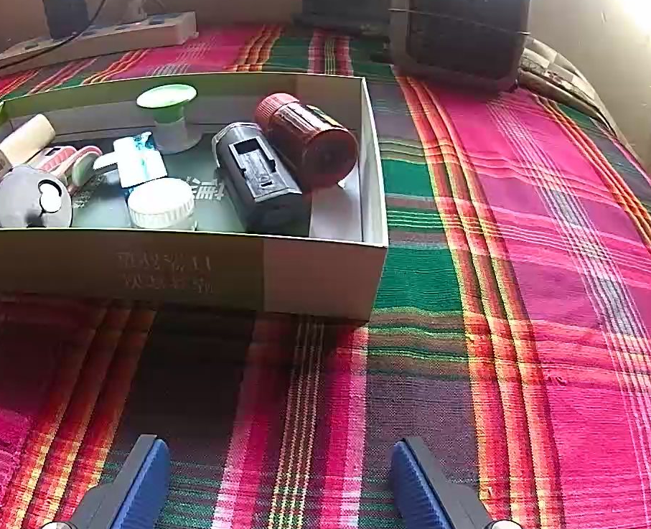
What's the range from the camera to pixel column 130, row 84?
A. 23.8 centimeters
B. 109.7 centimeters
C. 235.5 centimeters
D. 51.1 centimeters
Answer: A. 23.8 centimeters
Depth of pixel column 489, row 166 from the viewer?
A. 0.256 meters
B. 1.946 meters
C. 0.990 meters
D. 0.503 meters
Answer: A. 0.256 meters
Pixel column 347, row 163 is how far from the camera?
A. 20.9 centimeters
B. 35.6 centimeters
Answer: A. 20.9 centimeters
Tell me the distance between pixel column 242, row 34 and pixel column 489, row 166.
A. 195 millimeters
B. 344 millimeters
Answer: B. 344 millimeters
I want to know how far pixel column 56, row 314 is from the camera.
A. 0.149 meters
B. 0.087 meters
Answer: A. 0.149 meters
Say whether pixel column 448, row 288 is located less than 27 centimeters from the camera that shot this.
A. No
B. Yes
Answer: B. Yes
